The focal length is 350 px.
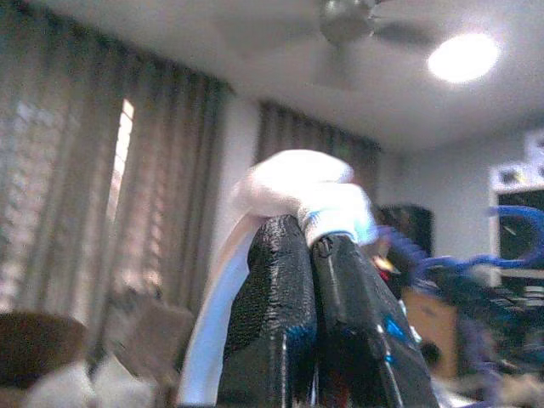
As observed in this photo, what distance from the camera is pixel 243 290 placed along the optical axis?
0.219 ft

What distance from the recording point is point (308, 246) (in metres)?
0.077

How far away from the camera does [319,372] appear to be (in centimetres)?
6.2

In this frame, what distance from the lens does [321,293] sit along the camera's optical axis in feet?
0.215

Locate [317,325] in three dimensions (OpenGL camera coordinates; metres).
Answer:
(0.008, -0.022, -0.062)

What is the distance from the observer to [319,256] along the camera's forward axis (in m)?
0.073

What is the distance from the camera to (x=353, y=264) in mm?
68

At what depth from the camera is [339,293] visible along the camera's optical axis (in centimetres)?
6.4

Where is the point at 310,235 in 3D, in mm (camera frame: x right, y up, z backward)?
(9, -7, -80)

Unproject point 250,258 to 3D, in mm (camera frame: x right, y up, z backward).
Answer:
(-5, -12, -76)

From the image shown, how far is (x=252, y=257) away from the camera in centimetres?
7.5

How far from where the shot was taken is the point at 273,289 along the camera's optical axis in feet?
0.205
